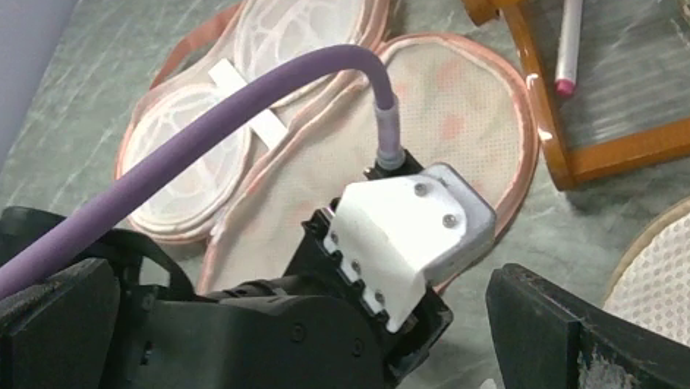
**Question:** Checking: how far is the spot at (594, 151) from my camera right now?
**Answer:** 39.1 centimeters.

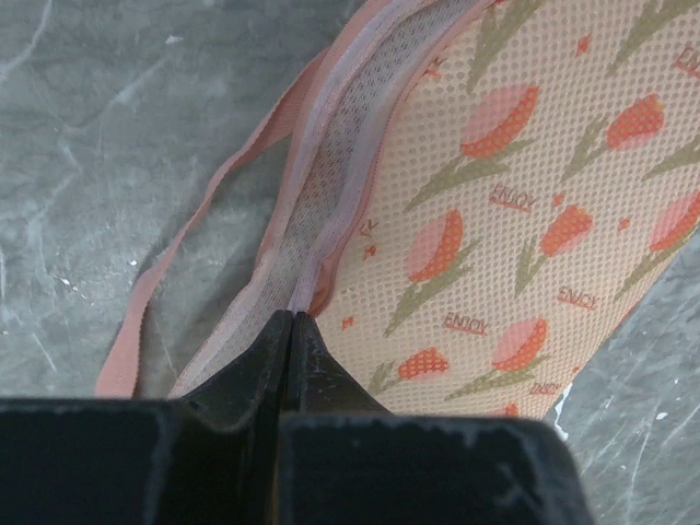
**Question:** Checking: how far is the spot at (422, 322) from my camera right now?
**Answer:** 18.1 centimeters.

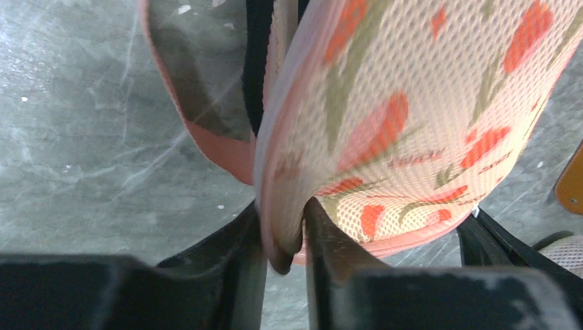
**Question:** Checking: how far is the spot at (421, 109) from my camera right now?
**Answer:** 10.6 centimeters.

